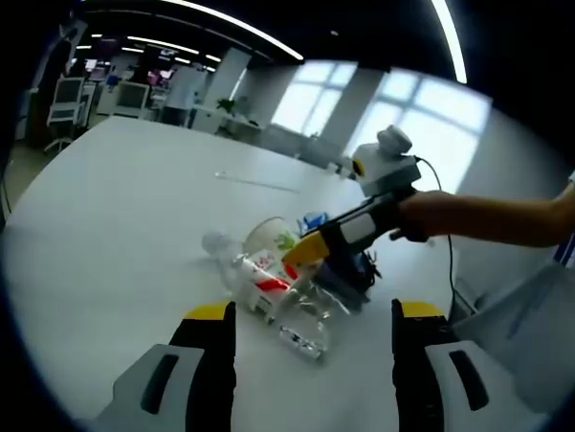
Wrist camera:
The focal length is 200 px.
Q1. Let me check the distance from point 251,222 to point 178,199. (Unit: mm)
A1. ~139mm

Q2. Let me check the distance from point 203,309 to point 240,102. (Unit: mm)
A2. ~6050mm

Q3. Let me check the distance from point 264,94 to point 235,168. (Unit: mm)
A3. ~4950mm

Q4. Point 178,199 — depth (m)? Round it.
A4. The depth is 0.32m.

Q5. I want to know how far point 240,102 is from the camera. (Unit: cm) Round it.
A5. About 503cm.

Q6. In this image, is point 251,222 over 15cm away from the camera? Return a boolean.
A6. True

